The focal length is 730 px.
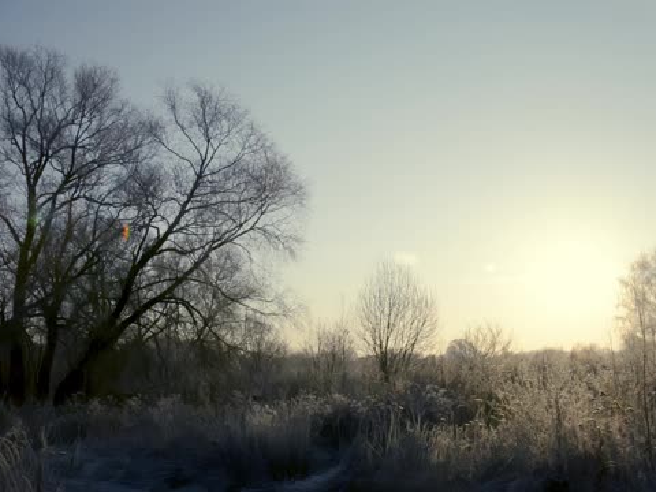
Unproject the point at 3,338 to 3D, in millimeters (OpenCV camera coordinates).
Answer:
(-9097, 2585, 20267)

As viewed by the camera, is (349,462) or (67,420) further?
(67,420)

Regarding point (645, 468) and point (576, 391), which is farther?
point (576, 391)

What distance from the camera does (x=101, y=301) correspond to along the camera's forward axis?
71.4ft

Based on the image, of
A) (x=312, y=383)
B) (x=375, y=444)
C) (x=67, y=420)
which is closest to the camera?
(x=375, y=444)

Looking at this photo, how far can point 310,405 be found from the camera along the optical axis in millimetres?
10193

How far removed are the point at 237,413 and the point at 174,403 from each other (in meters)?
3.60

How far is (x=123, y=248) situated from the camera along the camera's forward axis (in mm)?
21453

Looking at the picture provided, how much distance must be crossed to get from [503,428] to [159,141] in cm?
1732

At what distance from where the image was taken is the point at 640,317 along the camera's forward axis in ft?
23.2

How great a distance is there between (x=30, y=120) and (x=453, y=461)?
754 inches

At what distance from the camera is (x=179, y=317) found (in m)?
22.1

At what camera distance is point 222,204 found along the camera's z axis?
2182cm

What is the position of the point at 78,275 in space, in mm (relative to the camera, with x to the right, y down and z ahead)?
(-7071, 833, 20562)

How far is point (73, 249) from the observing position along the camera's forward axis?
21.7 m

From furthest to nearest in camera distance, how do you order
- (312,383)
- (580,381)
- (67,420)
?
1. (312,383)
2. (67,420)
3. (580,381)

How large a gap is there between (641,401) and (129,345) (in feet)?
59.9

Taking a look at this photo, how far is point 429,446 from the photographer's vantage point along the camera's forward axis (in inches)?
268

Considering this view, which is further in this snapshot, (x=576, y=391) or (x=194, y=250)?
(x=194, y=250)

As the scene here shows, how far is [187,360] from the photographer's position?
2230 centimetres

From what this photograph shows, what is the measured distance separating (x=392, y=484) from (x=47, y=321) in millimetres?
17053

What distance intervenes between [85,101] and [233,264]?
6.78 metres

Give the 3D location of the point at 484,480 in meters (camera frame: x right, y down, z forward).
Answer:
(1.34, 2.01, 6.31)
